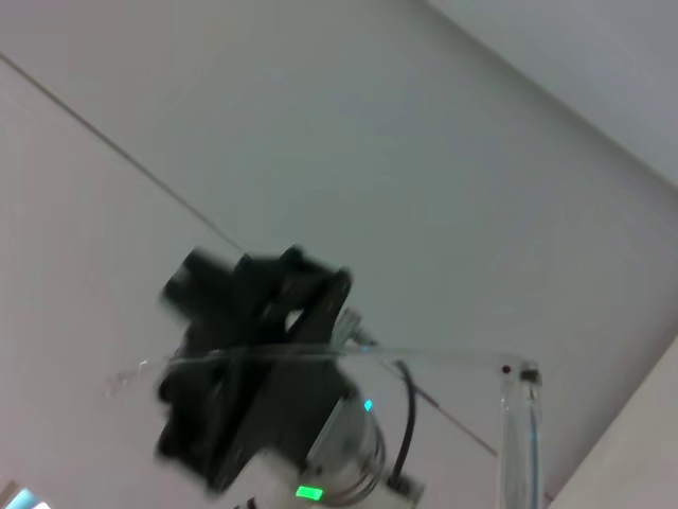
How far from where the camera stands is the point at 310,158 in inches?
30.06

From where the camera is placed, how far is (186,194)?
771 millimetres

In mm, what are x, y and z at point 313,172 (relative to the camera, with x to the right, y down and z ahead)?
(-39, -100, 763)

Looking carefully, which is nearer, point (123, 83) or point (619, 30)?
point (619, 30)

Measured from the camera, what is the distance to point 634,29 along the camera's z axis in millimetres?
561

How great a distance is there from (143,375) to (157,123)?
30.2cm

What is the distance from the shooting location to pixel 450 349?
29.64 inches

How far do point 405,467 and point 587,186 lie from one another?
1.277 ft

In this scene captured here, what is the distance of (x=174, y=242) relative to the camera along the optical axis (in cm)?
77.0

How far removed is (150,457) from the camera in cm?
76.6

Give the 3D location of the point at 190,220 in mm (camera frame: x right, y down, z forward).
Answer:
(-187, -43, 770)

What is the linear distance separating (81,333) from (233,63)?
1.217 feet

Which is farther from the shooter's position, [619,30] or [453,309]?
[453,309]

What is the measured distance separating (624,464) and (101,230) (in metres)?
0.637

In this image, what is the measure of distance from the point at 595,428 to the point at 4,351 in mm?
703

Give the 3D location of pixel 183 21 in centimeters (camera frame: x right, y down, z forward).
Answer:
(-19.4, -28.1, 77.5)

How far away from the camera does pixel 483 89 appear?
2.477 feet

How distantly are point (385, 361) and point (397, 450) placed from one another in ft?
0.344

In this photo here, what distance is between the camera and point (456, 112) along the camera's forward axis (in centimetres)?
75.6

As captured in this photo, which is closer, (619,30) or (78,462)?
(619,30)

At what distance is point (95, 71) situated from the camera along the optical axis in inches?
30.68
